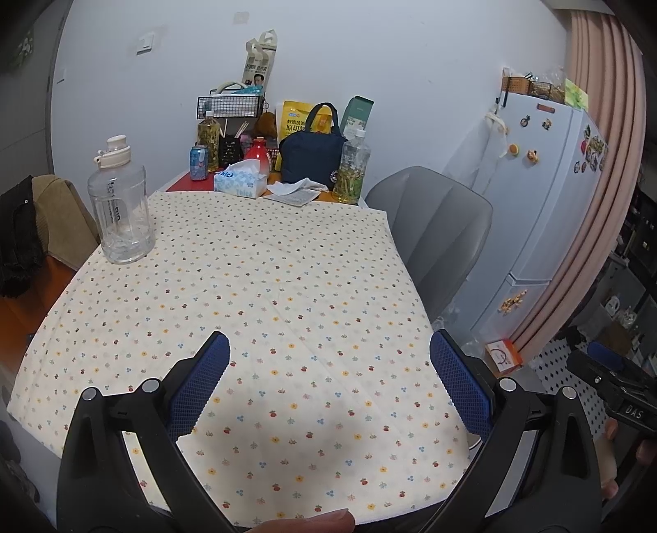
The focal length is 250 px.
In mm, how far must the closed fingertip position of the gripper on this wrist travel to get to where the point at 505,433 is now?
100

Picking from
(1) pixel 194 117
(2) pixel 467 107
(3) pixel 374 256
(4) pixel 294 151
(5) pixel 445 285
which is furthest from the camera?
(2) pixel 467 107

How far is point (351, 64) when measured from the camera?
2.727 feet

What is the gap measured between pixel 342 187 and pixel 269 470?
0.72 m

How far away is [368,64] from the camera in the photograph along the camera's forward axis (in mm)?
834

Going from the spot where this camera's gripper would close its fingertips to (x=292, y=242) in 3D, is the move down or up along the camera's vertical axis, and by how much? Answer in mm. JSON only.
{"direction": "up", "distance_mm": 78}

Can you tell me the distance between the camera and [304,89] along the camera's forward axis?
886 millimetres

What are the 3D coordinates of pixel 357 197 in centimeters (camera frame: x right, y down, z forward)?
(9.3, -20.4, 77.3)

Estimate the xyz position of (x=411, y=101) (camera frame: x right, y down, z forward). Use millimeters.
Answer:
(384, -745, 944)

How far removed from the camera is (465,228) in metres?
0.68

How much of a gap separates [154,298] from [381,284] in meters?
0.40

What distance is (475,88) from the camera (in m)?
0.89

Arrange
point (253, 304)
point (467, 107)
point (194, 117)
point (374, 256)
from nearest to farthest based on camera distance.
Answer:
point (253, 304)
point (374, 256)
point (194, 117)
point (467, 107)

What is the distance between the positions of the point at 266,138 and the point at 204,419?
99.9 cm

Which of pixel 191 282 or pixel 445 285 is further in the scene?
pixel 445 285

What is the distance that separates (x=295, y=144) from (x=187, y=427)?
801 millimetres

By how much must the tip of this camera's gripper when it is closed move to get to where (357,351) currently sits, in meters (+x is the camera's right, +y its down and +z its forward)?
(0.041, 0.087, 0.202)

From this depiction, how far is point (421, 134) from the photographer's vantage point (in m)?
1.04

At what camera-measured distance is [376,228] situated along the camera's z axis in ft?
2.17

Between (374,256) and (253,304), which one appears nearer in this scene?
(253,304)

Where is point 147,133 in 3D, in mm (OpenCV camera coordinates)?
(-863, -616, 858)

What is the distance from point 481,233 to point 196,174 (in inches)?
35.31

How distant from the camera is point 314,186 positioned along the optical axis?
0.79 m

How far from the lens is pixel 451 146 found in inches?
42.87

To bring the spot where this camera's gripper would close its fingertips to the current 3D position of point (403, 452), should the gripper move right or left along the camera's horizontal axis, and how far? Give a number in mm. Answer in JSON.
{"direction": "right", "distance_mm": 85}

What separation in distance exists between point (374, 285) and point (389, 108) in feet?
3.00

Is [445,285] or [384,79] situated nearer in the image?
[445,285]
